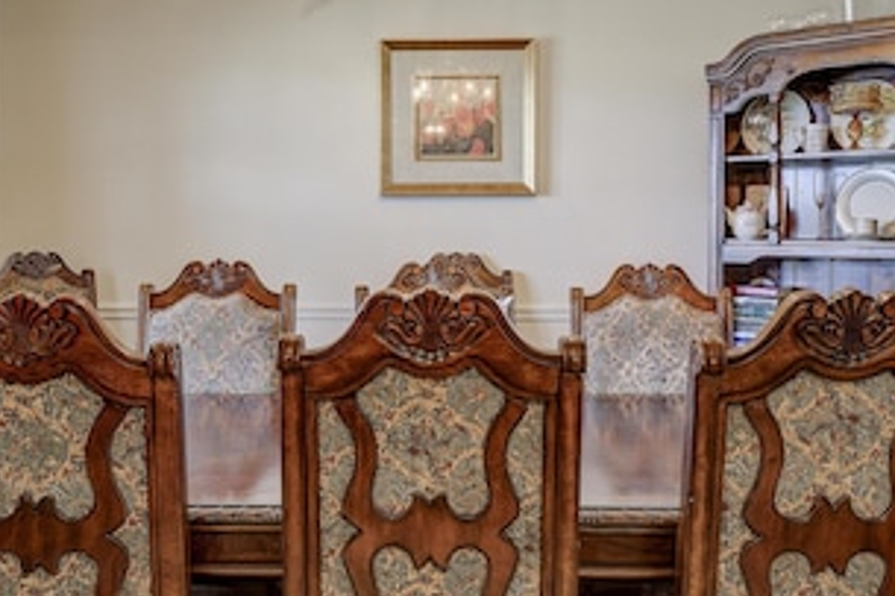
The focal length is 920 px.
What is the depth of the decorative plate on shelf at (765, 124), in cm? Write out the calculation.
Edge pixels: (739, 122), (811, 122)
Physical span ≈ 29.0 cm
Apparent span = 811 - 739 = 72 px
Distance from the camera = focal length · physical span / apparent span = 920 · 29.0 / 72 = 370.6 cm
